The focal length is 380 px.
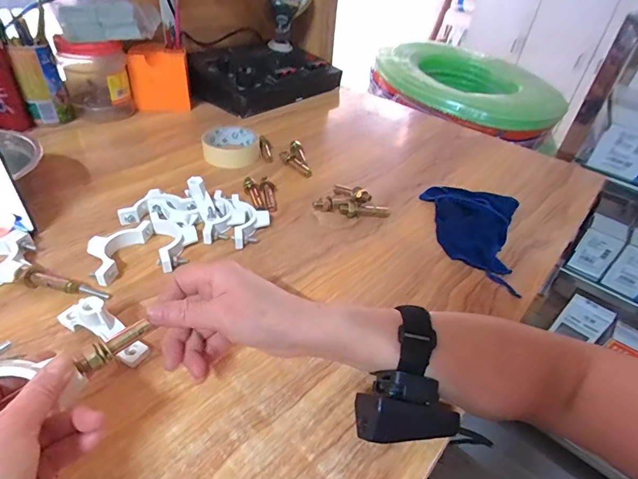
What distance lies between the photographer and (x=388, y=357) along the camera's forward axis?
0.904 feet

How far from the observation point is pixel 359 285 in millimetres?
406

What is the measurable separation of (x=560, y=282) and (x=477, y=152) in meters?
0.43

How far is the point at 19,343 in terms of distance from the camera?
320mm

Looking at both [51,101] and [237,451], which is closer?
[237,451]

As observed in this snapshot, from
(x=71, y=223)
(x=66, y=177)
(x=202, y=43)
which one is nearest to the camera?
(x=71, y=223)

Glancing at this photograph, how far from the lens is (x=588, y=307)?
32.94 inches

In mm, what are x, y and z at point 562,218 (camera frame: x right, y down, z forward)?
(355, -30, 560)

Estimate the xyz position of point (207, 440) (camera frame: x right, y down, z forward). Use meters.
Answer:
(-0.079, 0.143, 0.273)

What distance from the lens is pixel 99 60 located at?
25.89 inches

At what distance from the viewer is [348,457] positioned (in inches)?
10.77

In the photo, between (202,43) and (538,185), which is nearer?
(538,185)

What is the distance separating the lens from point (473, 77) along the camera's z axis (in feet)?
4.06

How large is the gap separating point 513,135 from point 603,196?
263mm

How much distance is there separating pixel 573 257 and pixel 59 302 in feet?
2.89

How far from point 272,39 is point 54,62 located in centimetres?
47.7

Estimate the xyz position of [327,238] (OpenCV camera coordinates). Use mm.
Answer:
(11, -1, 467)

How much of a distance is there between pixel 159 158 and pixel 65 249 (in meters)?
0.22

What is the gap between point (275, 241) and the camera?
451 mm

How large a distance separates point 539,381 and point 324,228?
27.9 cm

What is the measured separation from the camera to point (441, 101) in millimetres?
912

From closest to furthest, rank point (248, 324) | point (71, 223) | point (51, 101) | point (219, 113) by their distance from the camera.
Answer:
1. point (248, 324)
2. point (71, 223)
3. point (51, 101)
4. point (219, 113)

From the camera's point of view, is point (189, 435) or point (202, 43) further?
point (202, 43)
